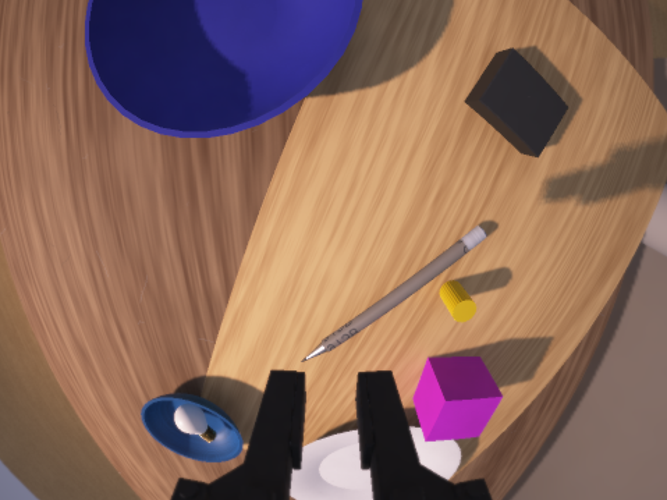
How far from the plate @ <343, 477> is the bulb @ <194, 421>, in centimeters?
17.0 cm
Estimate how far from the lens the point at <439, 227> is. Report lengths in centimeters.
19.2 cm
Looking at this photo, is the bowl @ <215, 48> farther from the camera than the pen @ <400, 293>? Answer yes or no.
no
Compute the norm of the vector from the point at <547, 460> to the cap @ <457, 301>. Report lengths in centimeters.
79.4 cm
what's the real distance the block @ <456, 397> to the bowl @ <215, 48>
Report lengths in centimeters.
25.1 cm
